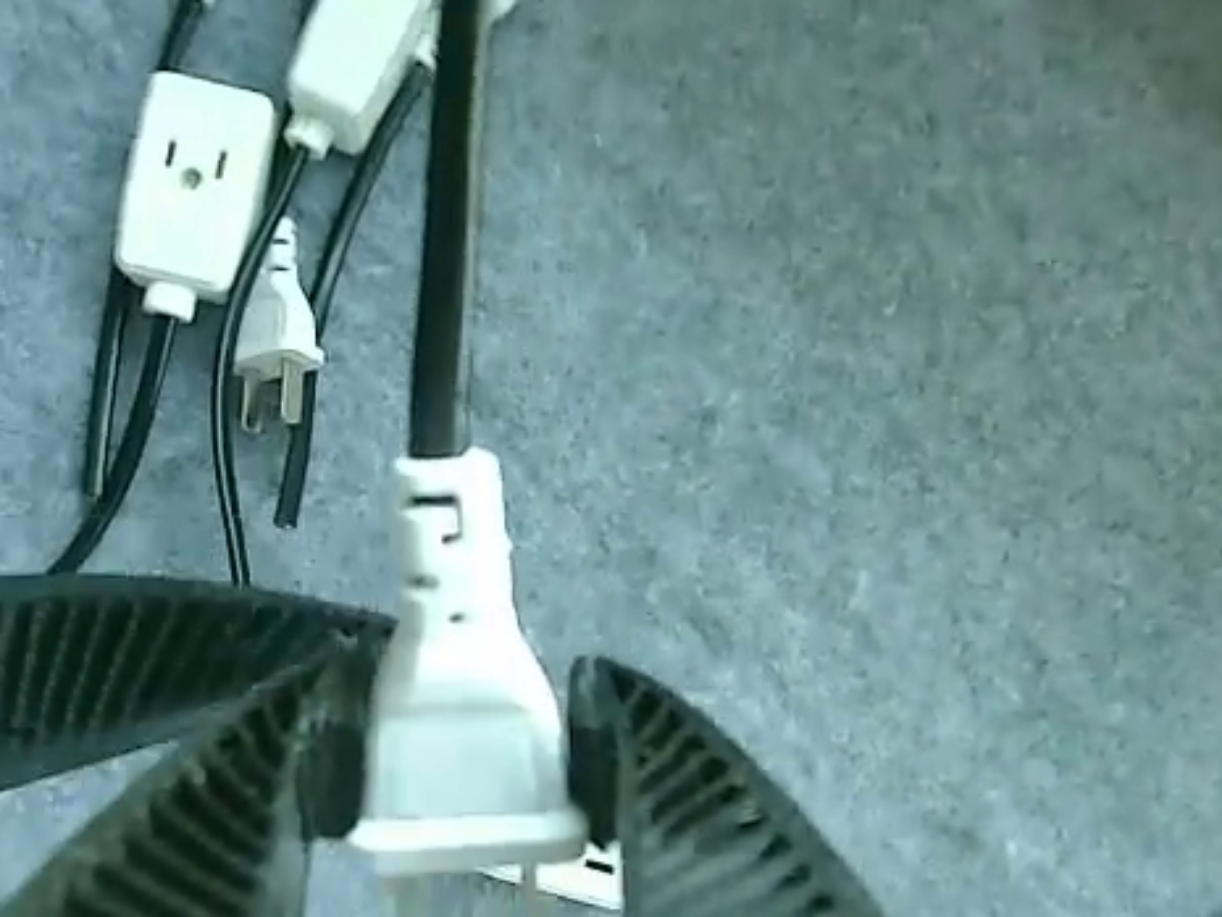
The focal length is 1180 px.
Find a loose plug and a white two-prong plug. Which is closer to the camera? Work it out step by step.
Loose plug: pixel (282, 358), depth ≈ 28.5 cm
White two-prong plug: pixel (458, 715), depth ≈ 11.9 cm
Depths: 11.9 < 28.5
Answer: white two-prong plug
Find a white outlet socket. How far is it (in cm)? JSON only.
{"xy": [193, 172], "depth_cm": 28.4}
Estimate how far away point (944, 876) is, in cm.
30.1
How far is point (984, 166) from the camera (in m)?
0.324
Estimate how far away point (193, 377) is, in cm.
29.9
